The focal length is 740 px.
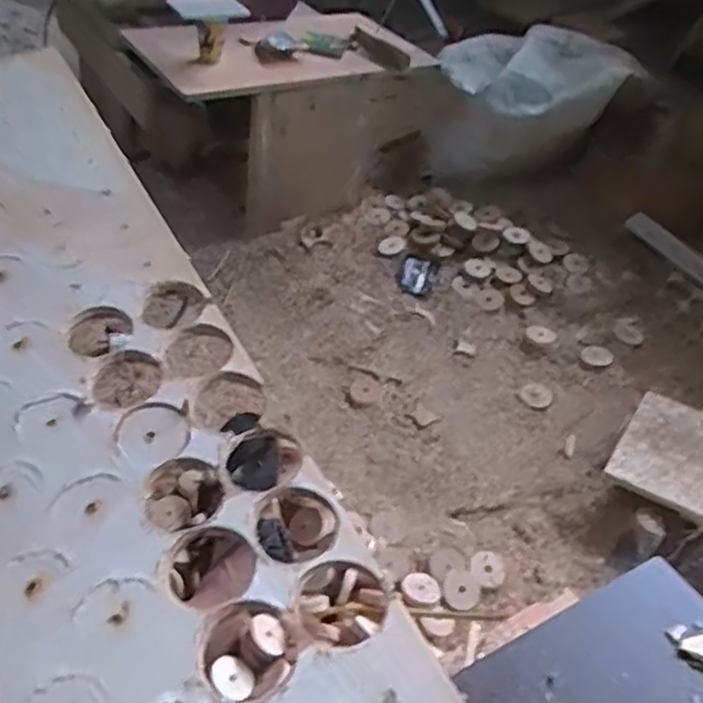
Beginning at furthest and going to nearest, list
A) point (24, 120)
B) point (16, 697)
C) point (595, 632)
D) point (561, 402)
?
point (561, 402) → point (24, 120) → point (595, 632) → point (16, 697)

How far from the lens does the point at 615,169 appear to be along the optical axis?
170.1 centimetres

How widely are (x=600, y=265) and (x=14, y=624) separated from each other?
4.669ft

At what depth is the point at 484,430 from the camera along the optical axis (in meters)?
1.23

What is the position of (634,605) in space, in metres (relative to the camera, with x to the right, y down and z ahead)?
(0.193, 0.174, 0.512)

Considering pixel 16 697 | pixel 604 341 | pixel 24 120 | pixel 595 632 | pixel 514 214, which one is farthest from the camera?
pixel 514 214

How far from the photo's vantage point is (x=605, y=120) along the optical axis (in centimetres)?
174.5

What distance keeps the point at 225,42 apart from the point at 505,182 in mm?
721

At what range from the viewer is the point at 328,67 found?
1.49 m

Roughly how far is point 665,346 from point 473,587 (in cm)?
70.1

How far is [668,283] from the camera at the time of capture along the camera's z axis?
1.58 m

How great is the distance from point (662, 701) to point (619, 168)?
144.6 centimetres

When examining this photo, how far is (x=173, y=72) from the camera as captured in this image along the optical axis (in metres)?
1.42

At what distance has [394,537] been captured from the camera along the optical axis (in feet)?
3.43

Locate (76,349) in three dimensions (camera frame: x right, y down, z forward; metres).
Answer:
(-0.224, -0.001, 0.590)

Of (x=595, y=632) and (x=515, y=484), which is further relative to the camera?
(x=515, y=484)

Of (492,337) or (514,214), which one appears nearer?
(492,337)

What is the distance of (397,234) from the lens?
160.2 cm

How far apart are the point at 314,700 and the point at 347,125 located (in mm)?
1240

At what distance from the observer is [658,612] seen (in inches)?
20.07

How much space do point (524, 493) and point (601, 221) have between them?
0.78m

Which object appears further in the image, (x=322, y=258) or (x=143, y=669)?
(x=322, y=258)

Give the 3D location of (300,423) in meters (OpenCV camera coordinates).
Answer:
(-0.083, 0.117, 1.190)
